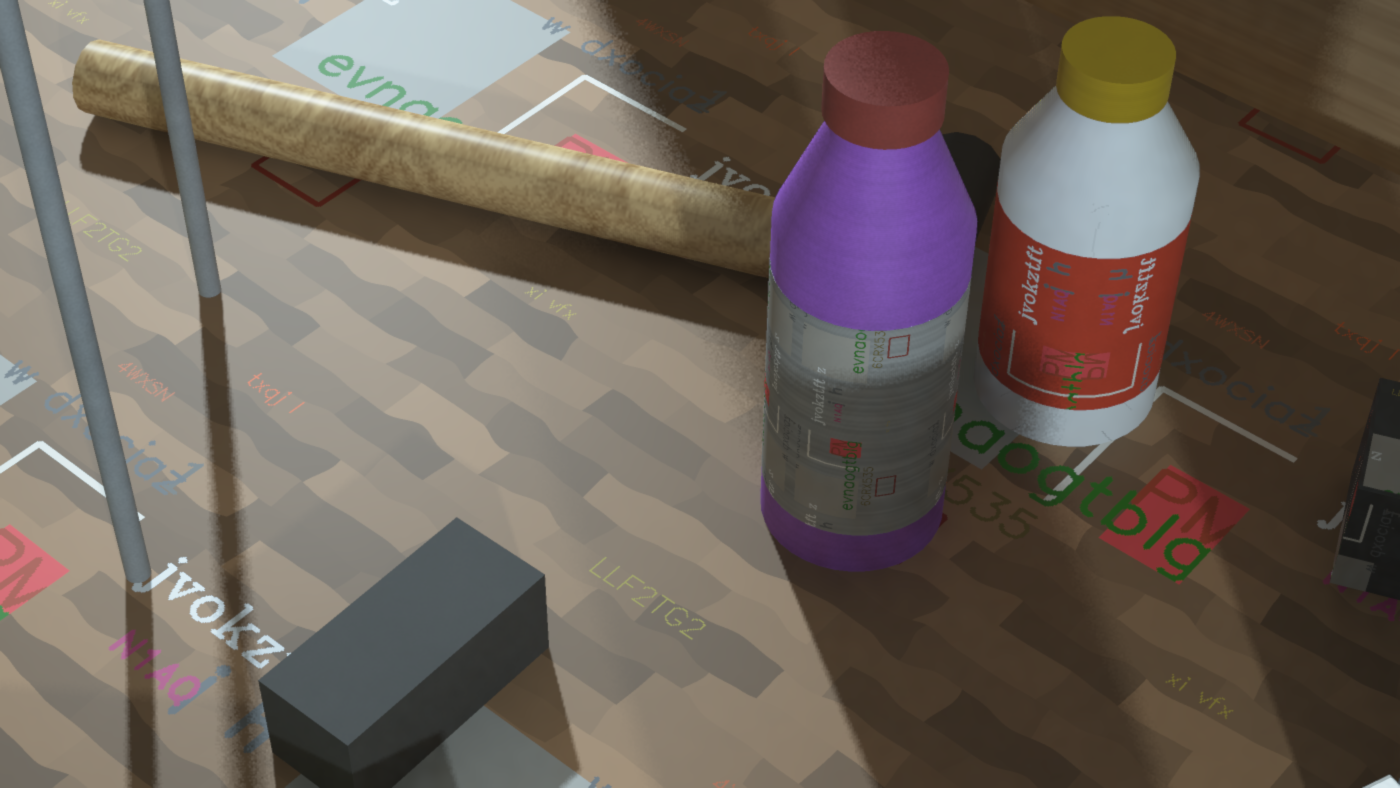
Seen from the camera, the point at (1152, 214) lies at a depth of 627 mm.
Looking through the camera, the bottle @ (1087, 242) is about 631 mm away.
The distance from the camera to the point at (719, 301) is 729 mm.
